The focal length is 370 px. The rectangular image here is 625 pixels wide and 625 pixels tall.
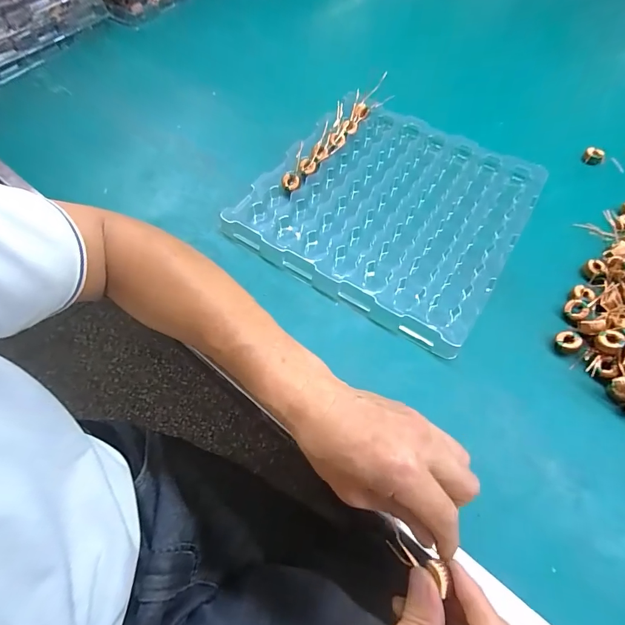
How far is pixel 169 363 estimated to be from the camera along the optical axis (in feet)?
3.549

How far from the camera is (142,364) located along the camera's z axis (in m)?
1.088

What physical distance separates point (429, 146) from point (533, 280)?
0.217 m

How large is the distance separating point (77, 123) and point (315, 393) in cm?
51.8

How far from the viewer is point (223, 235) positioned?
0.428 m

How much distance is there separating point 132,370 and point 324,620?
924 millimetres

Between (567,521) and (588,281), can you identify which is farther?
(588,281)

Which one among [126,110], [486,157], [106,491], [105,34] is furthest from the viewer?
[105,34]

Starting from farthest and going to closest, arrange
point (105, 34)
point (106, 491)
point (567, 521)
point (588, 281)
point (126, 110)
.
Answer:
1. point (105, 34)
2. point (126, 110)
3. point (588, 281)
4. point (106, 491)
5. point (567, 521)

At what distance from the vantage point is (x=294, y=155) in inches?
18.25

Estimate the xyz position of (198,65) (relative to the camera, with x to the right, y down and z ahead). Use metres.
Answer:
(-0.190, -0.415, 0.628)

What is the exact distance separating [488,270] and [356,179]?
18.3cm

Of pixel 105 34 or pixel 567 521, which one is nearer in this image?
pixel 567 521

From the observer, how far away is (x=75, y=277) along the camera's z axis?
28.1 cm

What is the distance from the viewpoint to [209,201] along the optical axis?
456 millimetres

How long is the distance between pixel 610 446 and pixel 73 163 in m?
0.663

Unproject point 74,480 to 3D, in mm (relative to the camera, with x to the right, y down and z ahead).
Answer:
(-198, 140, 312)

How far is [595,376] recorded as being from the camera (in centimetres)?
35.2

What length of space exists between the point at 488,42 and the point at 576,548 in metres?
1.111

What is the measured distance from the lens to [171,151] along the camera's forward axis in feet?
1.640

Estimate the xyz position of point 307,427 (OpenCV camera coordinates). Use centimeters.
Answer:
(-0.3, 7.6, 24.9)

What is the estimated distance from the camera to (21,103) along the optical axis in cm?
53.0

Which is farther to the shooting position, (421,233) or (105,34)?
(105,34)
